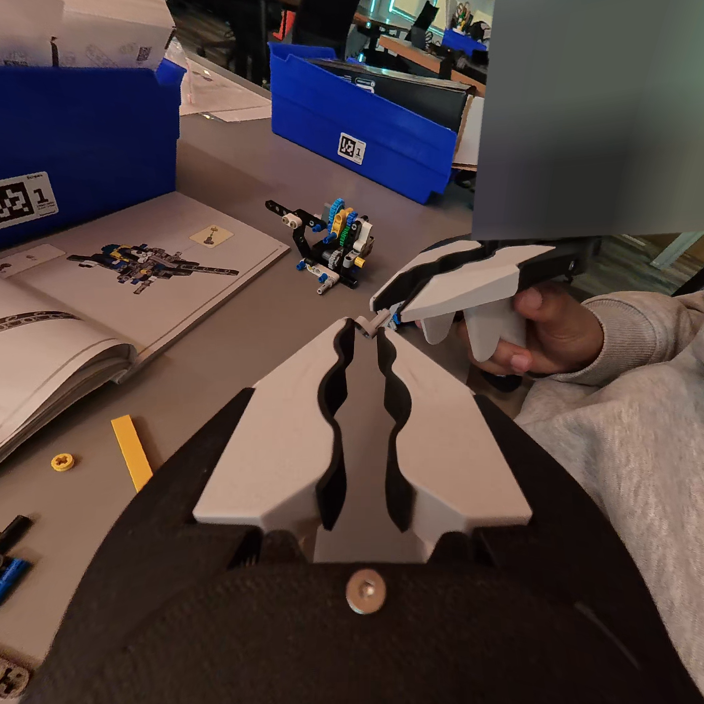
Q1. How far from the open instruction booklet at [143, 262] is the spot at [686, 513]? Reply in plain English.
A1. Approximately 36.1 cm.

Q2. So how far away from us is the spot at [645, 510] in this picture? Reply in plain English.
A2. It's roughly 13.6 cm from the lens.

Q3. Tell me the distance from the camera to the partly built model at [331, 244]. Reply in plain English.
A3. Estimated at 32.8 cm.

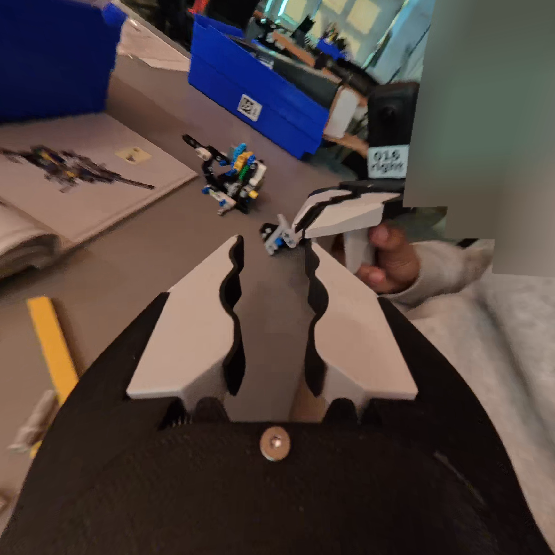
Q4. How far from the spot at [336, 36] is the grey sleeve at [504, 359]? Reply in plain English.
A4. Approximately 273.5 cm.

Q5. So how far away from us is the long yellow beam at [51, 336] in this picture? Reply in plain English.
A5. It's roughly 14.2 cm from the lens.

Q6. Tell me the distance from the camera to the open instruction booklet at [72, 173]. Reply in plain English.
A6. Estimated at 22.1 cm.

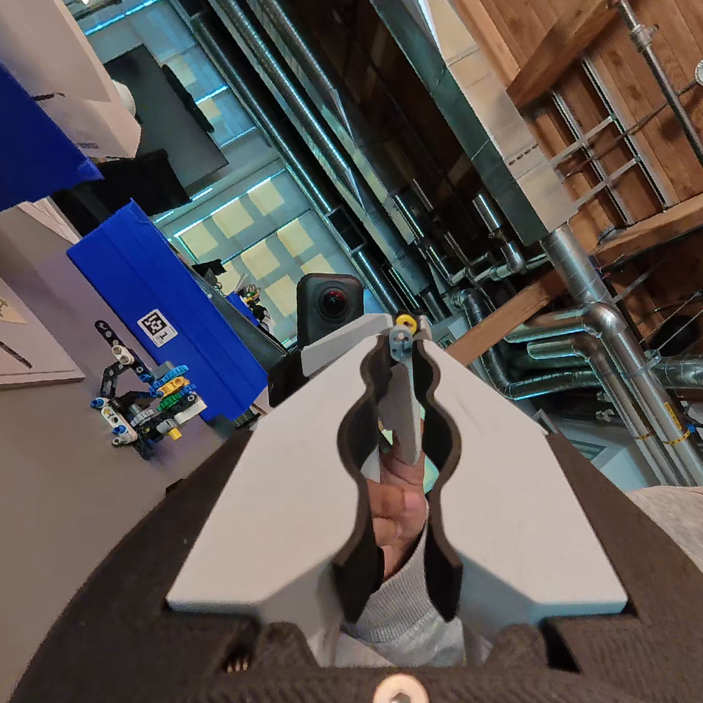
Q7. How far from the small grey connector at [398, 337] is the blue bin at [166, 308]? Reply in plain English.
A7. Approximately 55.3 cm.

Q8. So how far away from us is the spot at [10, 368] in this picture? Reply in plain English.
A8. It's roughly 28.8 cm from the lens.

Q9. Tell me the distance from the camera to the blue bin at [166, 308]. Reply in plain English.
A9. Estimated at 63.8 cm.

